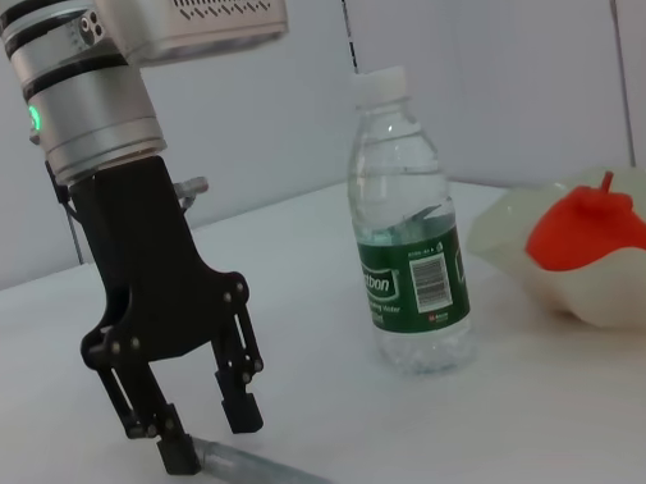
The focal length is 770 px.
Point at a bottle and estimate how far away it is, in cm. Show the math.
Location: (411, 240)
Endpoints: (375, 72), (433, 370)
Span in the image = sqrt((433 - 375)^2 + (370 - 72)^2) = 304 px
Physical span: about 17.3 cm
Depth = focal length * physical span / span in the image = 770 * 17.3 / 304 = 43.8 cm
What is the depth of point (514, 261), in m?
0.471
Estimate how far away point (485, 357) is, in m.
0.459
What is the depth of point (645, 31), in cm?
63.1
